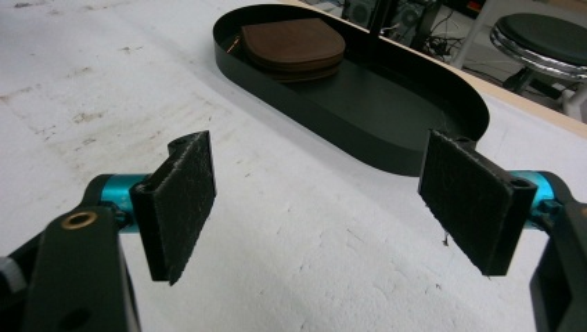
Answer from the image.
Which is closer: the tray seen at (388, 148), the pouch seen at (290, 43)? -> tray
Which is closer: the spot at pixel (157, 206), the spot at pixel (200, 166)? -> spot at pixel (157, 206)
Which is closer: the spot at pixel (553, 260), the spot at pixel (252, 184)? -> spot at pixel (553, 260)
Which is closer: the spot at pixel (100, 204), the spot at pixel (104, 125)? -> spot at pixel (100, 204)
